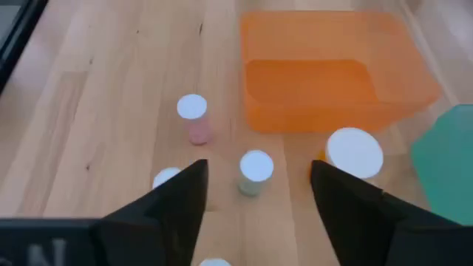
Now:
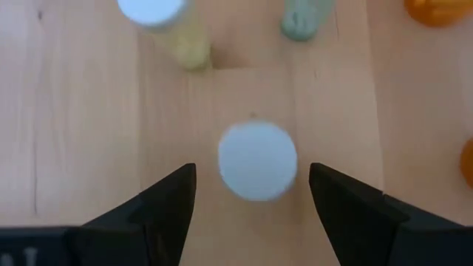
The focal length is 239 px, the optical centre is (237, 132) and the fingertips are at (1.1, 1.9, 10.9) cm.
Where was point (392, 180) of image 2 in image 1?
out of view
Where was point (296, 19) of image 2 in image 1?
[246, 186]
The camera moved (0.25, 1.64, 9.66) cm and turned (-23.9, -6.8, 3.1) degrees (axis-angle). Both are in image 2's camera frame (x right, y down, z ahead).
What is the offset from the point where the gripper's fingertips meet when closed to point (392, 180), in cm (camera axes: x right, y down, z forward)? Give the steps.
Match in image 1: out of view, so can't triangulate
Depth ~ 11.7 cm
Right of the camera = (x - centre x) * depth / focal length = (392 - 237) * 11.7 / 239 = 7.6 cm
Down from the camera = (y - centre y) * depth / focal length = (180 - 132) * 11.7 / 239 = 2.3 cm
From the fingertips = (right, down, depth) - fingertips = (7.6, 2.3, 11.7) - (1.1, 1.9, 10.9) = (6.5, 0.4, 0.8) cm
Would the fingertips close on that exact spot? no
